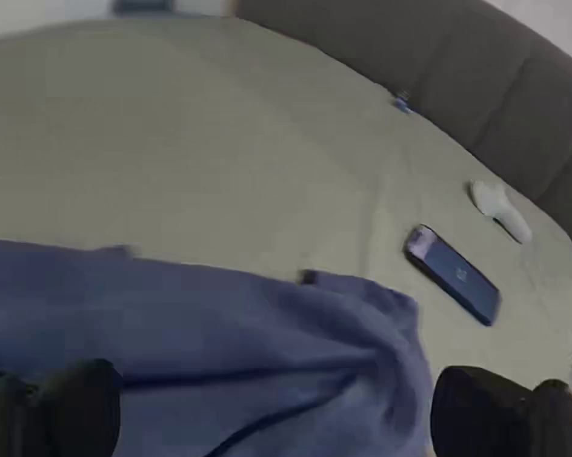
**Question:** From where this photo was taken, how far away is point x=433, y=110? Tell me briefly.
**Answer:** 61.6 cm.

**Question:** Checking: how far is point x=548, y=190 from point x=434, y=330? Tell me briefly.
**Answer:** Around 46.1 cm.

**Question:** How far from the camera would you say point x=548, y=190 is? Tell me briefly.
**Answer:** I'd estimate 51.9 cm.

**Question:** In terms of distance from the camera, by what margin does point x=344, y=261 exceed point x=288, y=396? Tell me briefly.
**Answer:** Close to 10.5 cm.

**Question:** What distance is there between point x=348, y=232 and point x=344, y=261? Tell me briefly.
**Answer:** roughly 3.7 cm

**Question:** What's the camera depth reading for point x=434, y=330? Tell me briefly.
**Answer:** Estimated at 27.5 cm.

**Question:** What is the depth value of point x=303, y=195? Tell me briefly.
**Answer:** I'd say 33.2 cm.

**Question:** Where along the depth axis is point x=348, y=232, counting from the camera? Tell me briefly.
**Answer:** It's roughly 31.8 cm from the lens.

